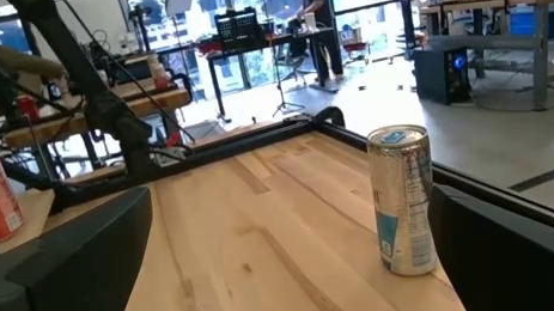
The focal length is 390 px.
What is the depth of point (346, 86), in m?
4.365
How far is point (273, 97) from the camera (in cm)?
395.8
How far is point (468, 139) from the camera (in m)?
2.648
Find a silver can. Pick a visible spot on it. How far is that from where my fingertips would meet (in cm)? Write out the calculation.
Where the fingertips would meet: pixel (299, 211), depth ~ 10.9 cm
Silver can: pixel (399, 142), depth ~ 32.5 cm
Forward = object depth - fingertip depth = 32.5 - 10.9 = 21.6 cm
Right of the fingertips ~ 10.5 cm
Down from the fingertips ~ -2.0 cm
Distance = sqrt(forward**2 + right**2 + down**2) = sqrt(21.6**2 + 10.5**2 + (-2.0)**2) = 24.1 cm
